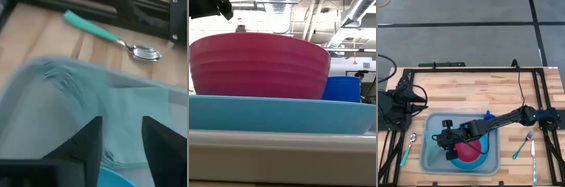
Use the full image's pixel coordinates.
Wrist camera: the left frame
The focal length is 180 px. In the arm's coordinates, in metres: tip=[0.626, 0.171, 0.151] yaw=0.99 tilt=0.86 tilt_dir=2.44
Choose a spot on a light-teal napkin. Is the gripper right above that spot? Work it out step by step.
Light-teal napkin: pixel (127, 118)
Where the gripper would land: (96, 158)
Offset right in the image ≈ 0.045 m
Offset up in the image ≈ 0.058 m
Image right, in the arm's axes = (cos(yaw), sin(yaw)) = (cos(0.99), sin(0.99)) = (0.549, 0.836)
Image up, in the arm's axes = (-sin(yaw), cos(yaw)) = (-0.836, 0.549)
Move = offset right × image right + offset up × image up = 0.045 × (0.549, 0.836) + 0.058 × (-0.836, 0.549) = (-0.024, 0.069) m
Goal = tip + move = (0.626, 0.171) + (-0.024, 0.069) = (0.602, 0.240) m
Distance to move = √((-0.024)² + 0.069²) = 0.073 m
Lined up (within 0.02 m)? 0.073 ≥ 0.02, so no
